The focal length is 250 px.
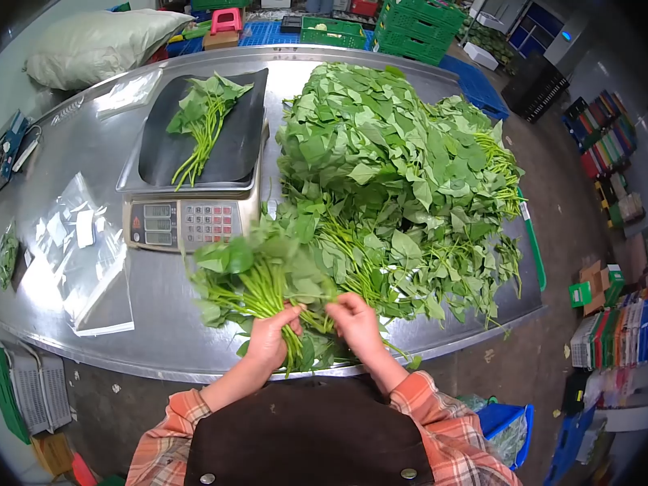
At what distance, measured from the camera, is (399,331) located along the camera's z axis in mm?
517

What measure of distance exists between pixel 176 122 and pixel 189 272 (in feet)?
1.07

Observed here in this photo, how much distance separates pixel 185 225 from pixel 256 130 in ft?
0.79

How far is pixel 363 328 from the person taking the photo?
1.195ft

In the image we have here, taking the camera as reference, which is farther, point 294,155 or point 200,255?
point 294,155

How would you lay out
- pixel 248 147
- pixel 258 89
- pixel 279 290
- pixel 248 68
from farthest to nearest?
pixel 248 68 > pixel 258 89 > pixel 248 147 > pixel 279 290

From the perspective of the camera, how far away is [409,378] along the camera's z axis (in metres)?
0.33

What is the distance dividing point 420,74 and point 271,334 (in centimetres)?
118.1

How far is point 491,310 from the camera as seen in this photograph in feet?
1.80

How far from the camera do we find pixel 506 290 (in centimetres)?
59.2

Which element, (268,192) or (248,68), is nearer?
(268,192)

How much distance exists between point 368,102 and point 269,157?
28.3 cm

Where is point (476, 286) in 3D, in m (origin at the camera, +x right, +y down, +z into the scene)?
(0.400, 0.112, 0.559)

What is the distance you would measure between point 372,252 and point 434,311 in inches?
8.27

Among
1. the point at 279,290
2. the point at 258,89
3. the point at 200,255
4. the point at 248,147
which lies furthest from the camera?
the point at 258,89

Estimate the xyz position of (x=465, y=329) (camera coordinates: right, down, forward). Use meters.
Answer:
(0.358, 0.218, 0.528)

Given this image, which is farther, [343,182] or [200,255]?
[343,182]

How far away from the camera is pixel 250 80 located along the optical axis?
0.52 metres

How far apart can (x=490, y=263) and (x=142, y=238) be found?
0.85m

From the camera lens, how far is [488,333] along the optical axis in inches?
19.62

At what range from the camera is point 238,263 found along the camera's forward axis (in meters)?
0.38

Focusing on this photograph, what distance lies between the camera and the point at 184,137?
0.46 meters

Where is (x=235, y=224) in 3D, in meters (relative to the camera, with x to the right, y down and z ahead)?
(-0.176, -0.037, 0.474)
